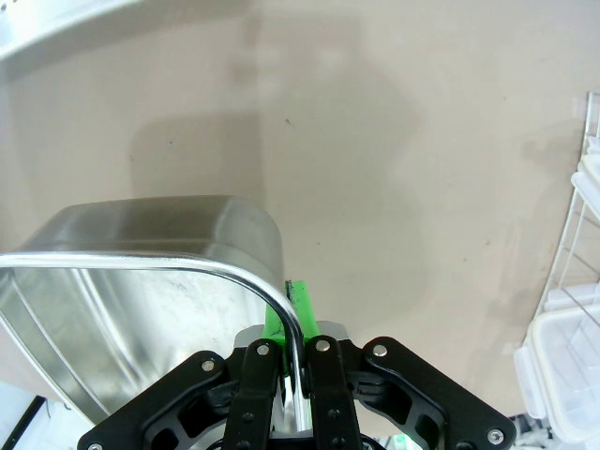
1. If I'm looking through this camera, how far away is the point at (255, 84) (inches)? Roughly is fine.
about 9 in
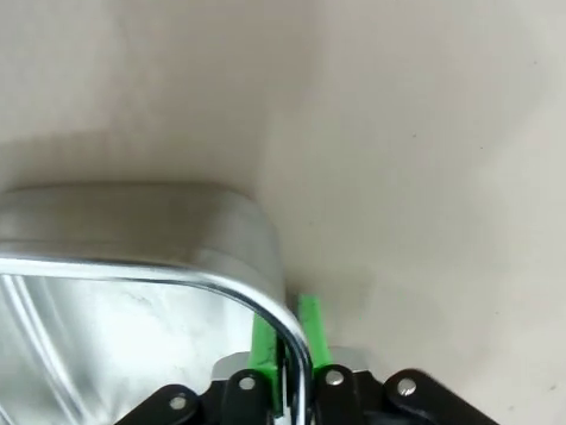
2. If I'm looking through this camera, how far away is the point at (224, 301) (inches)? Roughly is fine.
about 6 in
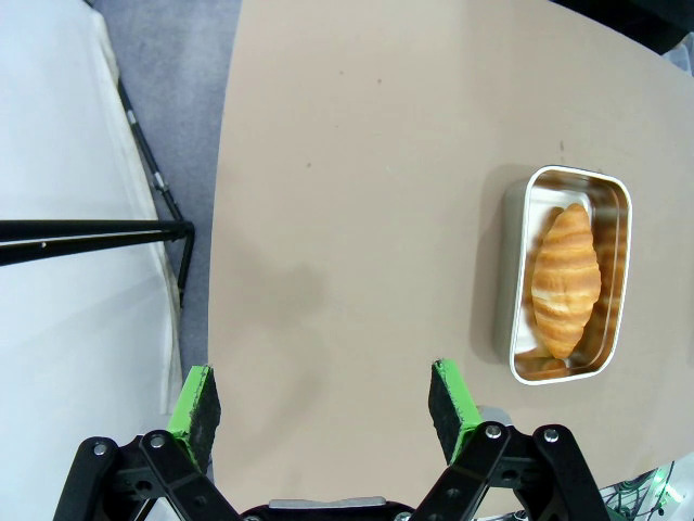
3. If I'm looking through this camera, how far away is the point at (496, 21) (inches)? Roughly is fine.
about 13 in
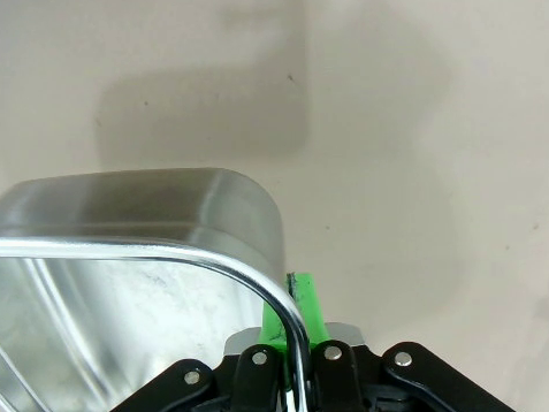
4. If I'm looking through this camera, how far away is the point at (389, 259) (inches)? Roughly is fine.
about 11 in
